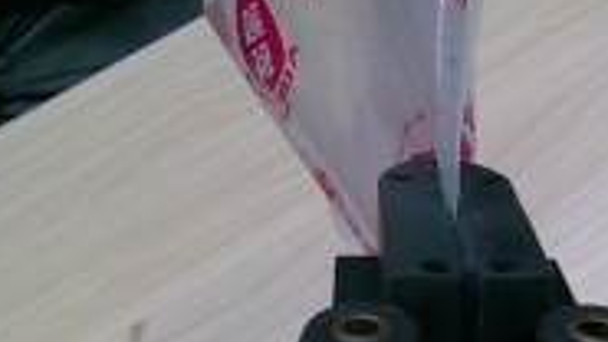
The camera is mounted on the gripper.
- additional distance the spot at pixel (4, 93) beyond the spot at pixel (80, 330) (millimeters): 1333
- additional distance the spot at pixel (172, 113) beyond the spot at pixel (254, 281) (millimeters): 106
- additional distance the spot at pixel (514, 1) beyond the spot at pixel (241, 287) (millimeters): 66
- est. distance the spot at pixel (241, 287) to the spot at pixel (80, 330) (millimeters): 86
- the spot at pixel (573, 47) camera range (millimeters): 377
